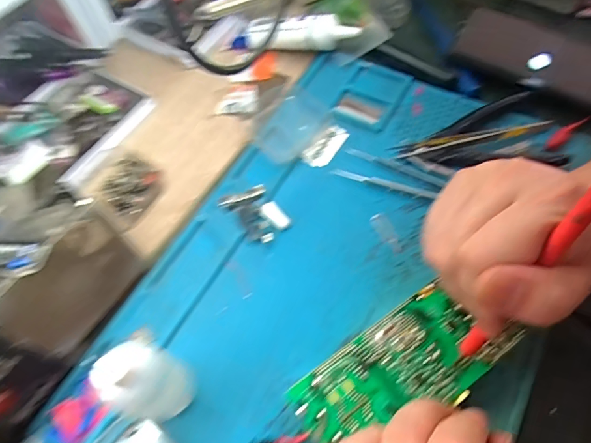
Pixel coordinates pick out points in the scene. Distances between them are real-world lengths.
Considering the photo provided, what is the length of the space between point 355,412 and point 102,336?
170mm

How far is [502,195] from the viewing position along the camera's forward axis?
178 mm

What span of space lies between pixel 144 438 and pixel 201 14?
0.374m

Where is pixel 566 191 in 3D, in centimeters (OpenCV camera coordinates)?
(11.0, -1.2, 16.5)

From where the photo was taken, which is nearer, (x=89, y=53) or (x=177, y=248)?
(x=177, y=248)

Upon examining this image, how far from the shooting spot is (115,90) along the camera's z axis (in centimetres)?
38.3

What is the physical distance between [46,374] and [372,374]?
19.6cm

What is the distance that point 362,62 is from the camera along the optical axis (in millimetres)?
377

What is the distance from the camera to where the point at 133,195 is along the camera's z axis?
1.047 feet

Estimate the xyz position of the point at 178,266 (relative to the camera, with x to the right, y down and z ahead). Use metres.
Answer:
(-0.084, 0.032, 0.293)

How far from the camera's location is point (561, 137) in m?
0.318

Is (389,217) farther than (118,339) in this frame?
Yes

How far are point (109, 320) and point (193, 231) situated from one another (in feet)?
0.274

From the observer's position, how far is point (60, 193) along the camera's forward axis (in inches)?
9.22

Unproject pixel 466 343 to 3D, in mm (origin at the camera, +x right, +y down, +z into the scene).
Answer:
(89, 63, 211)

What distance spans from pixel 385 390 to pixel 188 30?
377 millimetres

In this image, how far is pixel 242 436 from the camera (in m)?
0.240

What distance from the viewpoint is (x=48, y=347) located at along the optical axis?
24.4 centimetres

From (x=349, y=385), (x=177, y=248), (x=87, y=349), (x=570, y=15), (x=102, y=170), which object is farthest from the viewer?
(x=570, y=15)

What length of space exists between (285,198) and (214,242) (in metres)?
0.063

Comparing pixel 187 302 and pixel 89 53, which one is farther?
pixel 89 53

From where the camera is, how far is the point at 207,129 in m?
0.360

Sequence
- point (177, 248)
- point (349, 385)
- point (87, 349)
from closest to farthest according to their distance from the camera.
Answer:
point (349, 385) → point (87, 349) → point (177, 248)
